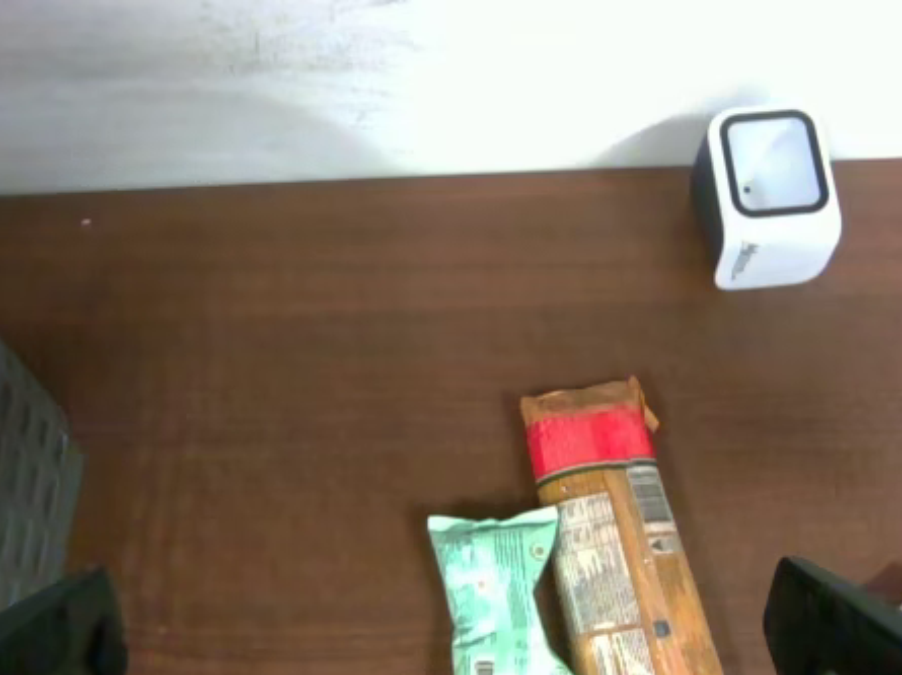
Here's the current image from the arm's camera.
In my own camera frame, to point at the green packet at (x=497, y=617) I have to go down.
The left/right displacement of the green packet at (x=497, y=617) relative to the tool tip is 0.029 metres to the right.
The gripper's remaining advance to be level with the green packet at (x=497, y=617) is 0.220 metres.
